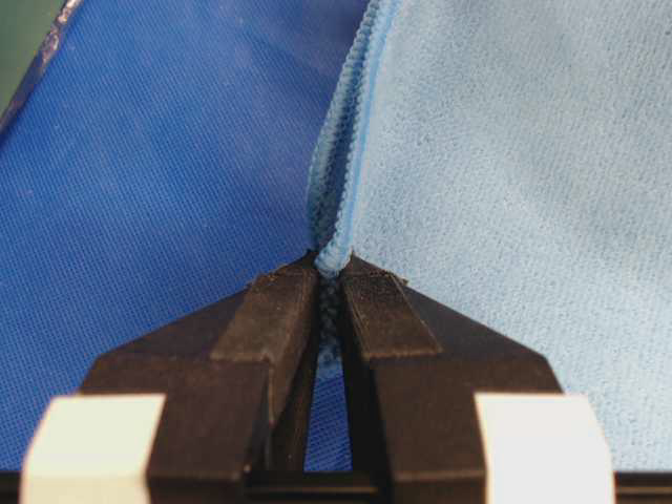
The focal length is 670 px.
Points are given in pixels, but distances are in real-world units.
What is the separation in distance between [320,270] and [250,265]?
0.044m

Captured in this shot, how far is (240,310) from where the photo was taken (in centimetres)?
10.8

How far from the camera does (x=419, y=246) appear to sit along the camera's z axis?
0.169 meters

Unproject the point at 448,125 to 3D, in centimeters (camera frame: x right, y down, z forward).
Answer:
(3.3, -3.3, 17.9)

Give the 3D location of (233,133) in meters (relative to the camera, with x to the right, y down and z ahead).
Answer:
(-0.025, -0.032, 0.186)

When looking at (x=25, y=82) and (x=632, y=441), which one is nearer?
(x=632, y=441)

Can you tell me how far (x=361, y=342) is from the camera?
94 millimetres

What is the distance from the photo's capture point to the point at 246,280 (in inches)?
6.84

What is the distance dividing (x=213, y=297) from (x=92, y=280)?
0.034 meters

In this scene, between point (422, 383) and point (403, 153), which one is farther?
point (403, 153)

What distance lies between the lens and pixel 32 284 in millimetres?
181

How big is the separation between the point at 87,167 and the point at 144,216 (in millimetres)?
24

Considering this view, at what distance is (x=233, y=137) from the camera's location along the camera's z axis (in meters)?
0.186

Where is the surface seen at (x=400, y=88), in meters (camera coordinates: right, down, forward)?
(0.020, -0.042, 0.178)

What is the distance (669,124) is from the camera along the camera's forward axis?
0.174 metres

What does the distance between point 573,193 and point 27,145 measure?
15.3 cm

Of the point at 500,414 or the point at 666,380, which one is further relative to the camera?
the point at 666,380

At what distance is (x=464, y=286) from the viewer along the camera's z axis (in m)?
0.167

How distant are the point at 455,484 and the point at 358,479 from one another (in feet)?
0.039

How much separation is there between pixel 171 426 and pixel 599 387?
12.1 centimetres

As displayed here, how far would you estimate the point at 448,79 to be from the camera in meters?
0.182

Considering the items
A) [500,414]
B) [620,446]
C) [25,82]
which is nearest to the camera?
[500,414]

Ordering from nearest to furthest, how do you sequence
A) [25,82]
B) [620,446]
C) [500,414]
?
[500,414] → [620,446] → [25,82]
